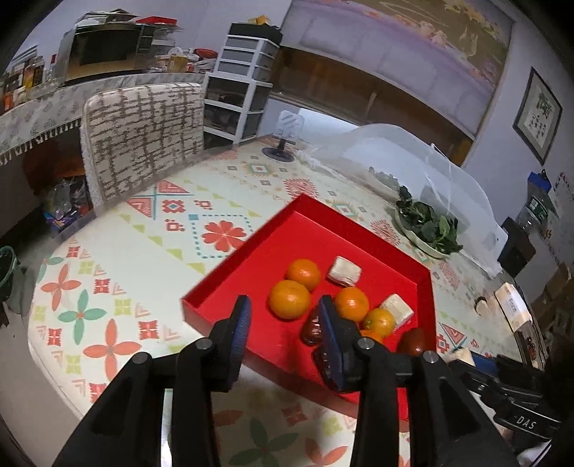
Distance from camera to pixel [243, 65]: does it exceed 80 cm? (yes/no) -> yes
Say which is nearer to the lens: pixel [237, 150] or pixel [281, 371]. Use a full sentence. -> Between pixel [237, 150] and pixel [281, 371], the one more in the foreground is pixel [281, 371].
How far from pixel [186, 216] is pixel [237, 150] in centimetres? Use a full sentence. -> The direct distance between pixel [237, 150] and pixel [186, 216] works out to 26.9 cm.
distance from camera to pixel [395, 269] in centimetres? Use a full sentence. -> By my estimate, pixel [395, 269] is 30.5 cm from the camera.
